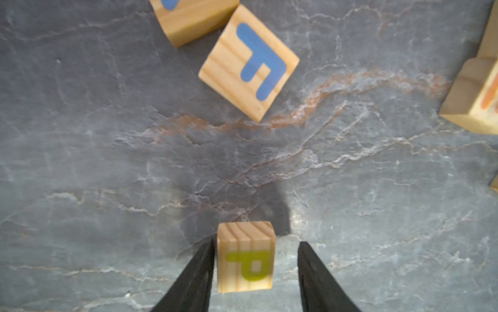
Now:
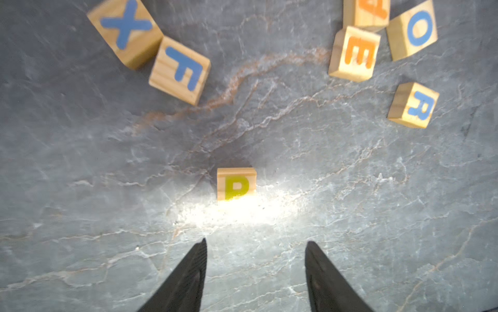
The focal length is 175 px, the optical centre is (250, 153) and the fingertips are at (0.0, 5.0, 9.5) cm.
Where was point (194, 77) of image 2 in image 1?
[271, 80]
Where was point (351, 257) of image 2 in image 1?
out of view
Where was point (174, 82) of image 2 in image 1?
[238, 81]
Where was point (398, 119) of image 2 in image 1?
out of view
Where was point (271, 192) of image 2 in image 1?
[321, 252]
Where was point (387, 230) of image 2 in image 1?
out of view
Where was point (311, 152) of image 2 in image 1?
[386, 211]
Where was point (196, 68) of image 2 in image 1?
[277, 67]
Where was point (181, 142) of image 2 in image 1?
[220, 167]
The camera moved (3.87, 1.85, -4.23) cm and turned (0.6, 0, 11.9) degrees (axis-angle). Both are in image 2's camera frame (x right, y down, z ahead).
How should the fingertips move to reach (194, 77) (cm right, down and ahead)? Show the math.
Same point in image 1: (271, 80)
Lens distortion: small
Corrected for the turn = (271, 80) rotated by (-0.6, 0, -11.9) degrees = (256, 79)
Disparity in x = 256 − 194 = 62 px
Pixels from centre = 256 − 250 = 6 px
Depth = (focal length × move right − pixels from centre × move ahead) / disparity = (175 × 3.87 − 6 × (-4.23)) / 62 = (677.25 − (-25.38)) / 62 = 702.63 / 62 = 11.3 cm
Right of the camera ≈ -3.6 cm
Down from the camera ≈ -4.6 cm
From the fingertips = (right, down, depth) − fingertips = (-3.6, -4.6, 11.3) − (0.0, 5.0, 9.5) = (-3.6, -9.6, 1.8) cm
If I closed now, would that point be between the fingertips? no
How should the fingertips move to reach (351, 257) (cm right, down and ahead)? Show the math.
Same point in image 1: out of view, so can't triangulate
Depth by eye ≈ 18.5 cm
Right of the camera ≈ 10.8 cm
Down from the camera ≈ 10.3 cm
From the fingertips = (right, down, depth) − fingertips = (10.8, 10.3, 18.5) − (0.0, 5.0, 9.5) = (10.8, 5.3, 9.0) cm
If I closed now, would that point be between the fingertips? no
